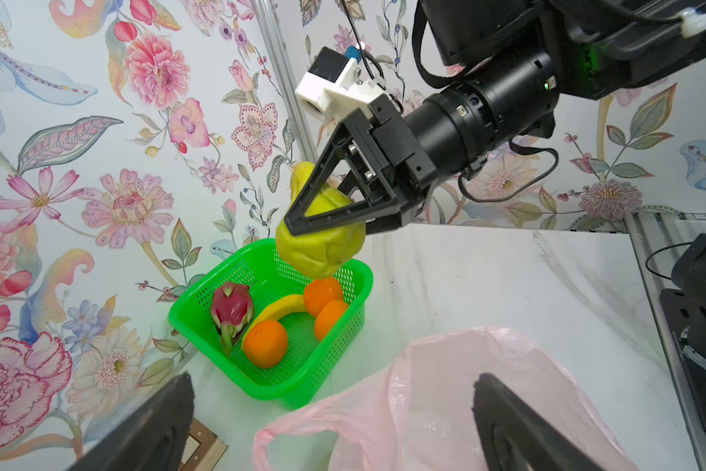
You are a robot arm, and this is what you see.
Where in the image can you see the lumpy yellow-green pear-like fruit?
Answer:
(320, 244)
